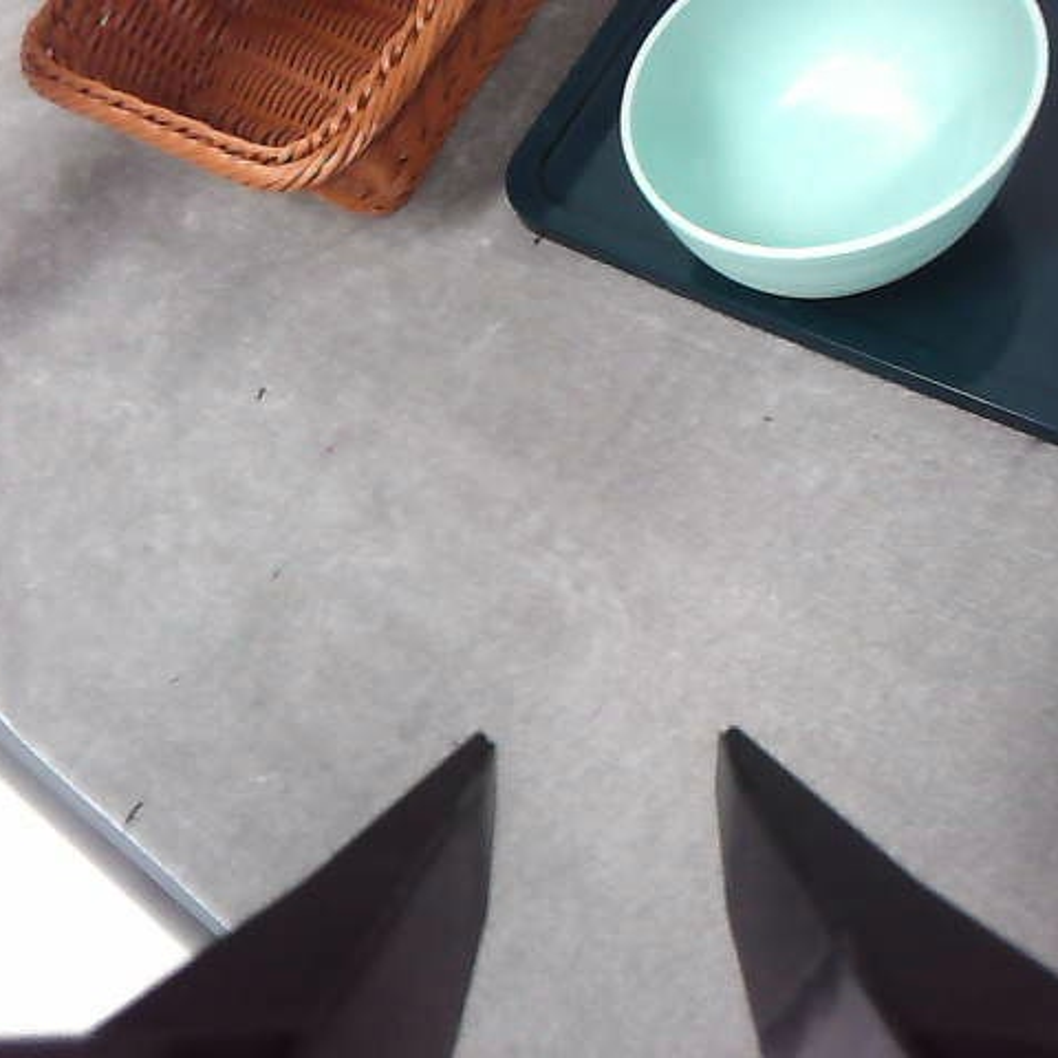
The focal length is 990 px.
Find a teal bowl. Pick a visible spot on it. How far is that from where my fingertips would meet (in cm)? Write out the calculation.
Where the fingertips would meet: pixel (609, 764), depth: about 12.3 cm
Teal bowl: pixel (816, 142), depth: about 34.3 cm
Forward = object depth - fingertip depth = 34.3 - 12.3 = 22.0 cm
Right of the fingertips: about 7.3 cm
Down from the fingertips: about -16.2 cm
Straight-line distance = sqrt(forward^2 + right^2 + down^2) = sqrt(22.0^2 + 7.3^2 + (-16.2)^2) = 28.3 cm
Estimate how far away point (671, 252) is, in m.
0.350
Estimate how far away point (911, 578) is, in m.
0.291
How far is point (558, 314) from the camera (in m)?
0.359
